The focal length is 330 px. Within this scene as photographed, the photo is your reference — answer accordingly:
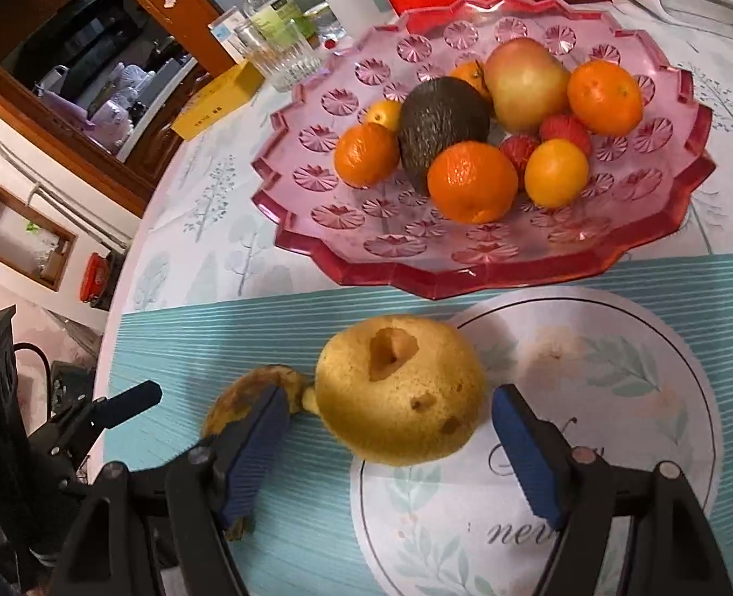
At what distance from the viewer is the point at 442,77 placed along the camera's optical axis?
16.7 centimetres

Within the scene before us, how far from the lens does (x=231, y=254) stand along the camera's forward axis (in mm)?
284

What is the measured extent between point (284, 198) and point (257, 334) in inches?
4.24

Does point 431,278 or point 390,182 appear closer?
point 431,278

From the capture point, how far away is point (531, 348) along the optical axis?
147 millimetres

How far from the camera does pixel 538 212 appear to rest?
0.150 m

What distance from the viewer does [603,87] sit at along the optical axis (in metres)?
0.107

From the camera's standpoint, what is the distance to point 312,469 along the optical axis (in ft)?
0.575

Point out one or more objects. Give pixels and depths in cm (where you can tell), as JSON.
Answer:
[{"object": "banana", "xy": [243, 403]}, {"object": "pear", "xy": [400, 387], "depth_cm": 11.2}, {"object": "avocado", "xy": [437, 117], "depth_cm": 16.4}, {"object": "pink glass fruit bowl", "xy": [378, 247]}, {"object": "apple", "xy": [524, 80], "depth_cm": 13.9}]

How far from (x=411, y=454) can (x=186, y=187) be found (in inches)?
18.30

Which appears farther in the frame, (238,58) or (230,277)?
(238,58)

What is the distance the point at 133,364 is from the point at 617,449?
450 millimetres

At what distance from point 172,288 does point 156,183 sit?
43.46 inches

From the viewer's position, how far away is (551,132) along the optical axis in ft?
0.460

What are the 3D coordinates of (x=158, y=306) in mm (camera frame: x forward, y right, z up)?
(324, -241, -10)

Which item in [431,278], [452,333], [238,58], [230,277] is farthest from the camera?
[238,58]

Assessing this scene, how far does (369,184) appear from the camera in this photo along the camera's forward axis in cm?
18.8

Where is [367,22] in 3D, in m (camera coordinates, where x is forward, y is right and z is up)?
(0.351, -0.008, 0.396)
